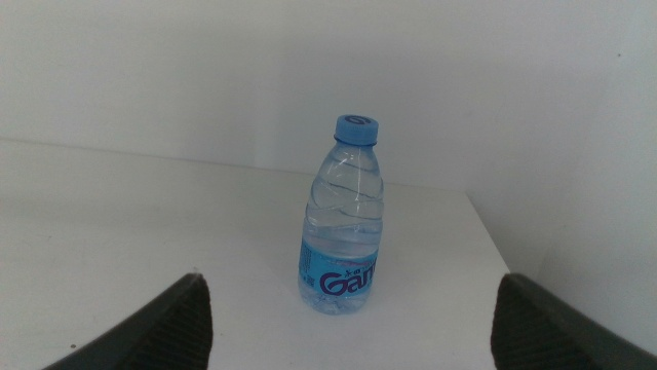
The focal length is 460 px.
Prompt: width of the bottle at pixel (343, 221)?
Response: About 6.2 centimetres

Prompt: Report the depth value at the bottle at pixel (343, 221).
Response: About 35.4 centimetres

